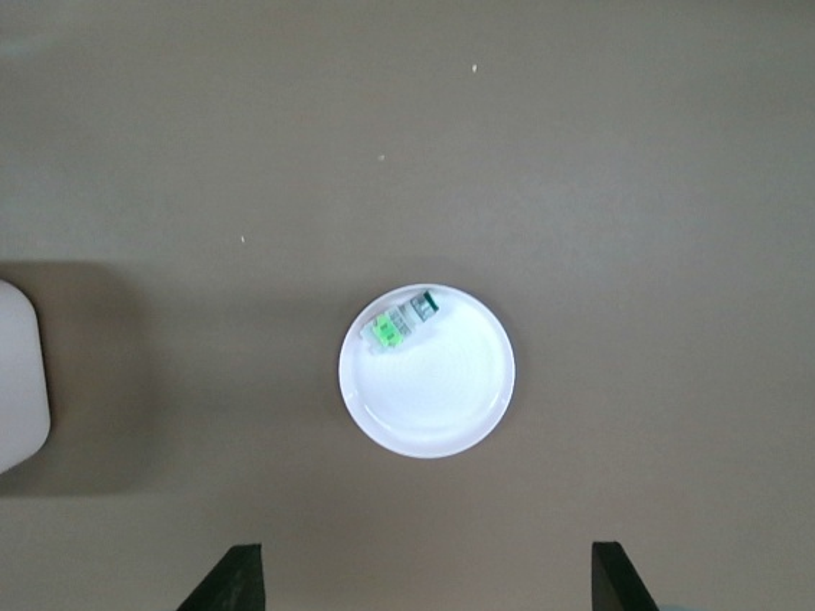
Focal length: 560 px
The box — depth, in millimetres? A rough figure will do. 540
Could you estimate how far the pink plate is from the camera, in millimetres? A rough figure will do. 606
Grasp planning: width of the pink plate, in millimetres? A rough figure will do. 185
